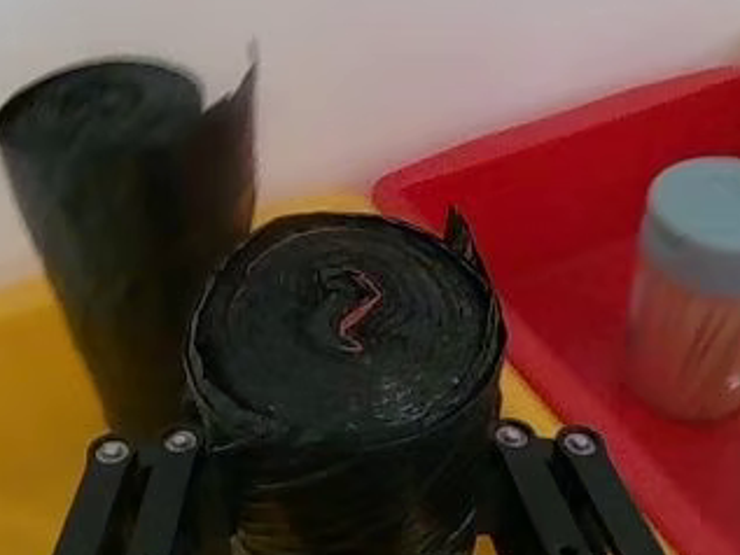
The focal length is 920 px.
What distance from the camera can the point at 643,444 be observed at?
0.338 meters

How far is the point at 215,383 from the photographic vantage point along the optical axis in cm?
14.0

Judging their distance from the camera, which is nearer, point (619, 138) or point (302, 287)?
point (302, 287)

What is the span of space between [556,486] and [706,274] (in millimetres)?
171

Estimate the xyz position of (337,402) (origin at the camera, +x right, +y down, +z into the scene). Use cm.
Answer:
(-0.5, 1.8, 13.5)

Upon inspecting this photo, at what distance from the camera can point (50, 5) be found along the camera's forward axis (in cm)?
27.2

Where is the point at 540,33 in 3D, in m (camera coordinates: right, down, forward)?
(0.067, -0.097, 0.365)

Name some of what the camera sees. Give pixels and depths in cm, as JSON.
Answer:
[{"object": "garbage bag", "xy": [348, 355], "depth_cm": 14.1}, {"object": "slimmer black roll", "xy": [124, 213], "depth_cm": 20.3}]

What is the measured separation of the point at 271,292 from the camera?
148mm

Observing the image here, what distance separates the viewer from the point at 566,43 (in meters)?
0.373

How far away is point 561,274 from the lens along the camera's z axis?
40.2 cm

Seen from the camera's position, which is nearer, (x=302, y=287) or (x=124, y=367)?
(x=302, y=287)

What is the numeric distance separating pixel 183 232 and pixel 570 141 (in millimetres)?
206

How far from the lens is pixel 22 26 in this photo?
0.887 feet

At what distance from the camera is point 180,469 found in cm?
14.7

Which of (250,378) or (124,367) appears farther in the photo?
(124,367)

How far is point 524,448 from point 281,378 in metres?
0.044

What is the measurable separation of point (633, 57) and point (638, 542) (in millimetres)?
297
